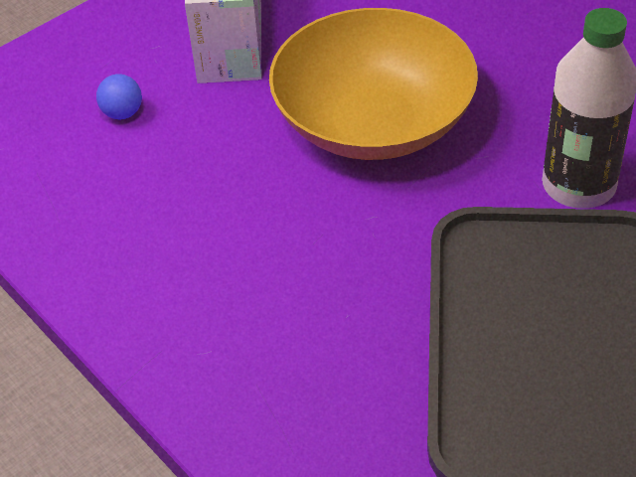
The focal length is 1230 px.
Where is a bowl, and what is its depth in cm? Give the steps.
Position in the image: (373, 81)
Endpoints: (269, 83), (476, 83)
Span in pixels = 476 − 269 = 207 px
Actual span ≈ 17.4 cm
Distance from the camera = focal length × actual span ÷ span in pixels = 1230 × 17.4 ÷ 207 = 103.4 cm
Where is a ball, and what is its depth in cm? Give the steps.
Position in the image: (118, 96)
Endpoints: (103, 80), (134, 112)
Span in pixels = √((134 − 103)² + (112 − 80)²) = 45 px
Actual span ≈ 3.8 cm
Distance from the camera = focal length × actual span ÷ span in pixels = 1230 × 3.8 ÷ 45 = 103.9 cm
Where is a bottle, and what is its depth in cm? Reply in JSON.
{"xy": [590, 114], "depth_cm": 92.4}
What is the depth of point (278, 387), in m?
0.899
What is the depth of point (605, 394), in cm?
87.9
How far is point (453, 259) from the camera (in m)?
0.967
